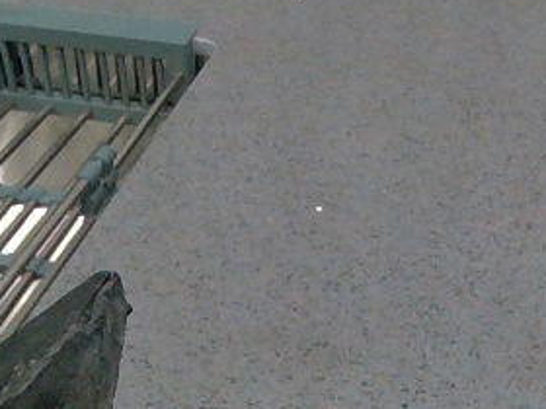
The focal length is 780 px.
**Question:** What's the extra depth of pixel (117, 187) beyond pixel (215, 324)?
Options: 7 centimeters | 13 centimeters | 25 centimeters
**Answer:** 13 centimeters

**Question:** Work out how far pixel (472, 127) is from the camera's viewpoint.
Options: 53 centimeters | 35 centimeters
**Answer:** 53 centimeters

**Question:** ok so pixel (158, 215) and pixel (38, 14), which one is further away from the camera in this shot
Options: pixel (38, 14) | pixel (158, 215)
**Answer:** pixel (38, 14)

